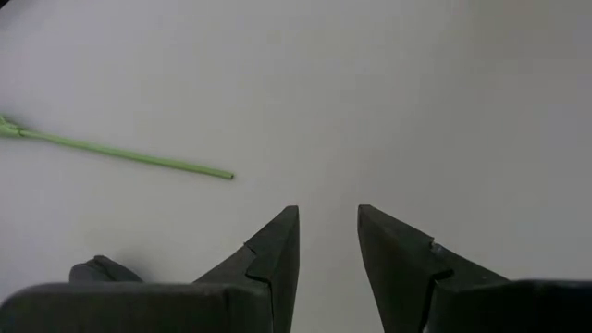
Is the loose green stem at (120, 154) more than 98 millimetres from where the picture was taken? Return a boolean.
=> True
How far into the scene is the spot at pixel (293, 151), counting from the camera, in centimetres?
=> Measured from the camera, the spot at pixel (293, 151) is 22.2 centimetres away.
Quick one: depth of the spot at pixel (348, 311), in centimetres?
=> From the viewpoint of this photo, the spot at pixel (348, 311) is 18.7 centimetres away.
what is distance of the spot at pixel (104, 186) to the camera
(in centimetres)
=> In camera coordinates, the spot at pixel (104, 186) has a depth of 22.9 centimetres.
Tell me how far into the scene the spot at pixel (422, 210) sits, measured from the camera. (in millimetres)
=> The spot at pixel (422, 210) has a depth from the camera of 200 millimetres.
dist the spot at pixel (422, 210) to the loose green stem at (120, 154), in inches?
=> The straight-line distance between the spot at pixel (422, 210) and the loose green stem at (120, 154) is 9.0 inches.
